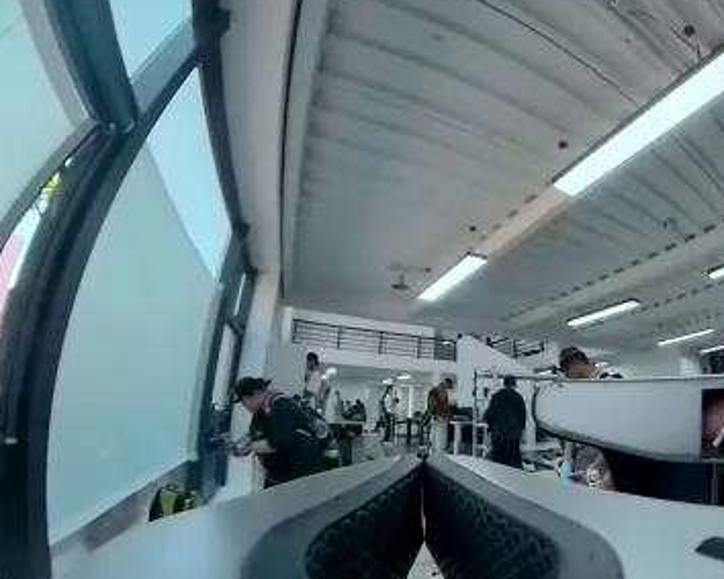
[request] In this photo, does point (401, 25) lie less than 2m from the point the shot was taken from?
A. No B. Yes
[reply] B.
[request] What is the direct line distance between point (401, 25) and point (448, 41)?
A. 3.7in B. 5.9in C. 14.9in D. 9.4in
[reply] D.
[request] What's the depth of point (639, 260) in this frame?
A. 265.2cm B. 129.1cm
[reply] A.
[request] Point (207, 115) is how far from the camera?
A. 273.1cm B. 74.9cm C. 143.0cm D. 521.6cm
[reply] C.
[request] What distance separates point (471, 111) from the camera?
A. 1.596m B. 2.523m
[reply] A.
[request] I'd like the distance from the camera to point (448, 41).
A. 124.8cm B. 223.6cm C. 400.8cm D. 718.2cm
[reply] A.
